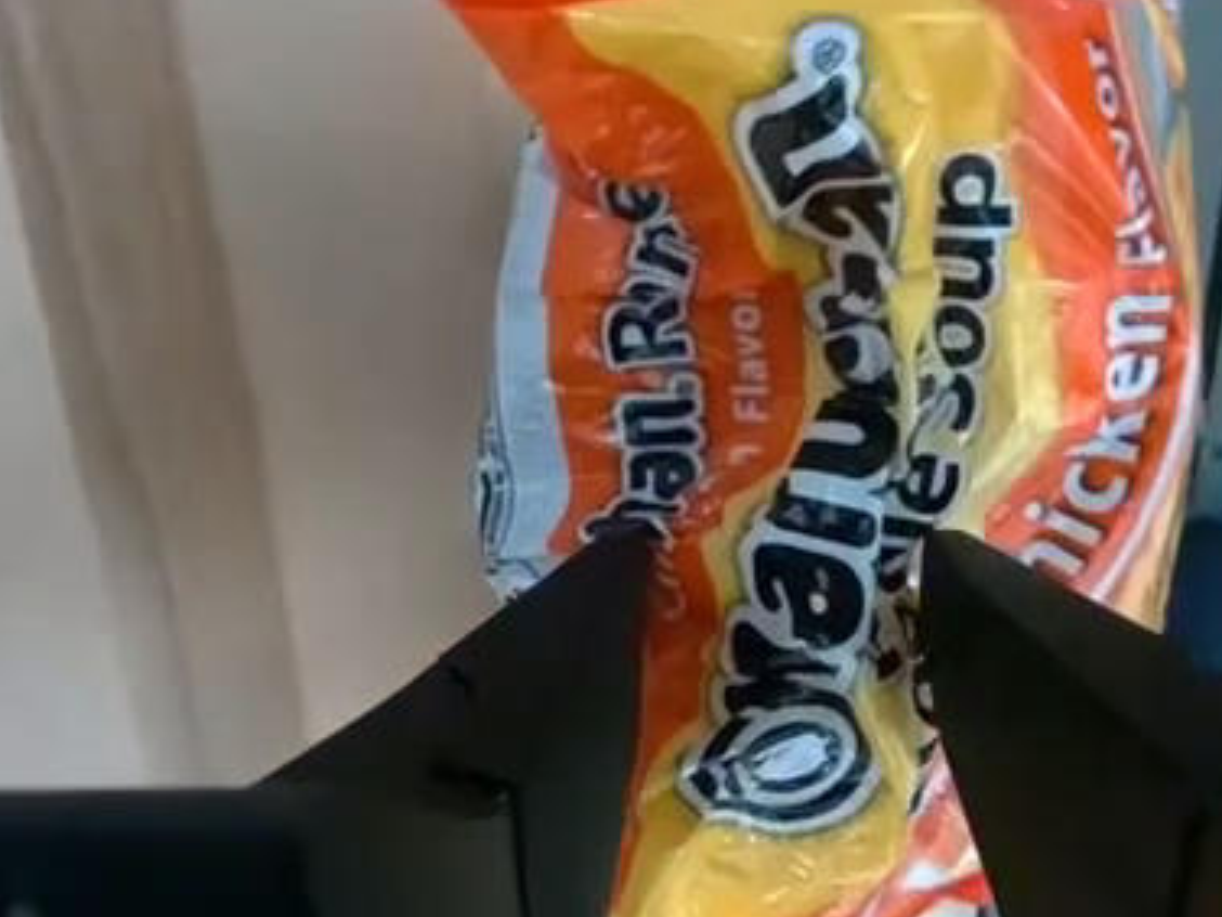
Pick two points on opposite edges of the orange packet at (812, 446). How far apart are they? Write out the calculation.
Actual span ≈ 7.4 cm
Opposite edges: (480, 471), (1193, 419)
Span in the image = √((1193 − 480)² + (471 − 419)²) = 715 px
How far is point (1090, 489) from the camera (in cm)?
10.6
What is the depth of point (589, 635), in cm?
8.1
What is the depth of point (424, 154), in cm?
10.7
